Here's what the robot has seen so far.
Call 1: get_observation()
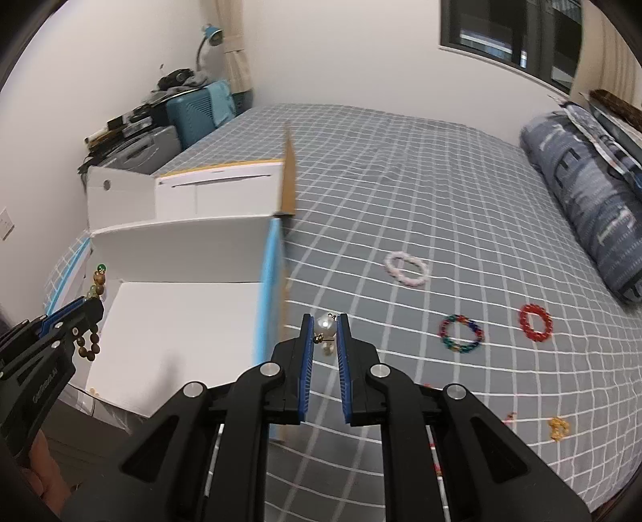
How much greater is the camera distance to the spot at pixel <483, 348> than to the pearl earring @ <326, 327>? roughly 0.152 meters
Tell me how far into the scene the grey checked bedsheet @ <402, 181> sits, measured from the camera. roughly 0.616 meters
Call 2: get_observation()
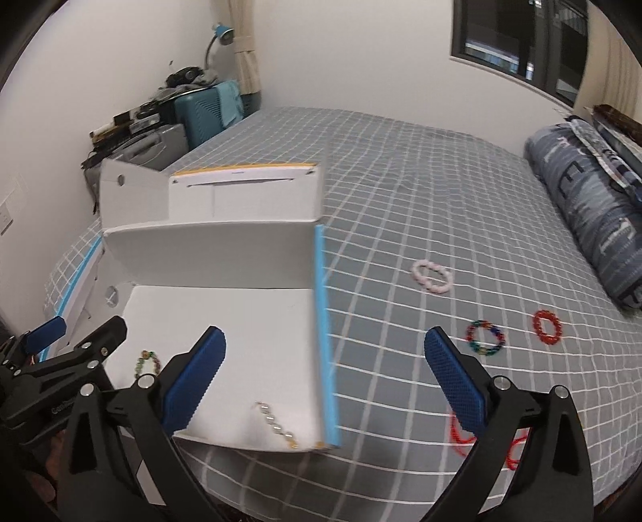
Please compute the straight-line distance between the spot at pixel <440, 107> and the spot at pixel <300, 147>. roughly 0.692 meters
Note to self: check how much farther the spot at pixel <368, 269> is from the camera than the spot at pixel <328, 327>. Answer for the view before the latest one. roughly 0.261 meters
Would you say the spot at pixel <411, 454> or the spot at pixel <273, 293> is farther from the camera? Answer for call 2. the spot at pixel <273, 293>
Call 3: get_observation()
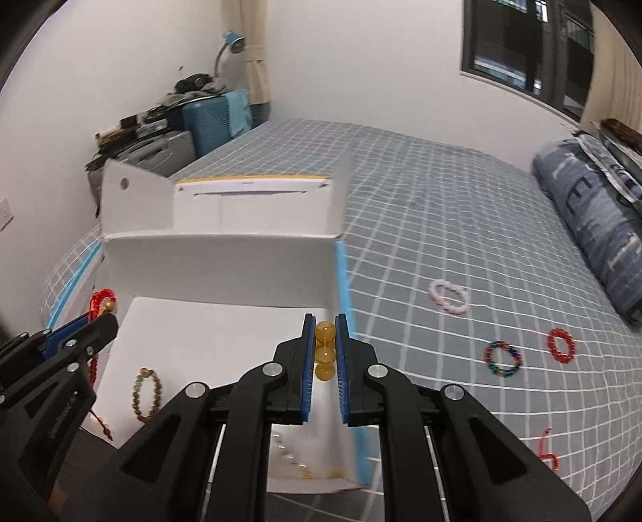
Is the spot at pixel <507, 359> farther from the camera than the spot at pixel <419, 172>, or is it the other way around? the spot at pixel <419, 172>
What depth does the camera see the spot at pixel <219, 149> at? roughly 0.889 meters
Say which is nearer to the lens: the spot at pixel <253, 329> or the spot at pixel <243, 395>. the spot at pixel <243, 395>
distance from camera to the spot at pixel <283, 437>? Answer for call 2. roughly 0.210 meters
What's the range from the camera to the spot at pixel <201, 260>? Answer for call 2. roughly 0.304 meters
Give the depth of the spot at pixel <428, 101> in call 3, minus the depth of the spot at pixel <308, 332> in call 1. 0.785 meters
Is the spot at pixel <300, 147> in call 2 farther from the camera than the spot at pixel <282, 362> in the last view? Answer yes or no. yes
